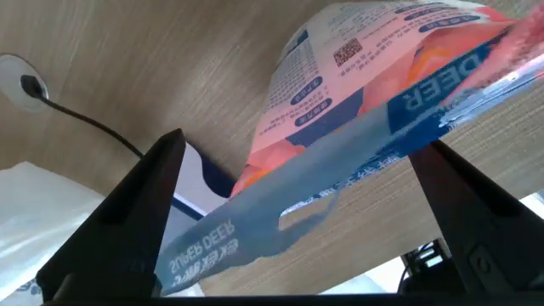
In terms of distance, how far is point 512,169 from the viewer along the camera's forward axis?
0.686 feet

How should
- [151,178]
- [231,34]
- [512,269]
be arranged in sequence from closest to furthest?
[512,269] < [151,178] < [231,34]

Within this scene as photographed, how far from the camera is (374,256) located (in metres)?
0.277

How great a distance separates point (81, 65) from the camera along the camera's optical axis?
0.865 feet

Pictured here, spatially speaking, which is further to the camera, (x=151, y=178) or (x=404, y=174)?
(x=404, y=174)

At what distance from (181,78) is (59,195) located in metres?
0.180

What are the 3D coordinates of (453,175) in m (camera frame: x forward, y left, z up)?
(0.087, -0.057, -0.008)

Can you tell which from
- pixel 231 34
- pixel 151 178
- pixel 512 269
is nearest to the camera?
pixel 512 269

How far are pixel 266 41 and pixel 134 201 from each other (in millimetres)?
167

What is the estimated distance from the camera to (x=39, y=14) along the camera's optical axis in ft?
0.817

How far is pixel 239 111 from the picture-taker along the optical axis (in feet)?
0.801

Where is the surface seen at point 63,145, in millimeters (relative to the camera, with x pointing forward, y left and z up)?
(321, 244, 6)

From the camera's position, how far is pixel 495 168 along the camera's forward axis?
0.212m

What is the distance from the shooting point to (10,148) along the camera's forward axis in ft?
1.147

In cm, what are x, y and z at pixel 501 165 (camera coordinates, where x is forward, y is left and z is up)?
(21.0, -17.4, -1.1)

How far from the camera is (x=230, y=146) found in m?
0.263

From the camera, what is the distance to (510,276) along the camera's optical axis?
0.067 metres

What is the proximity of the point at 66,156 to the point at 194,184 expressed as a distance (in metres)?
0.202

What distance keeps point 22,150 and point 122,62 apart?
0.705 ft

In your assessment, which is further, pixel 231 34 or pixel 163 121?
pixel 163 121

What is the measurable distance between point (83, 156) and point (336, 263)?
30.9cm

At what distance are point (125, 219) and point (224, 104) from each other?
177mm
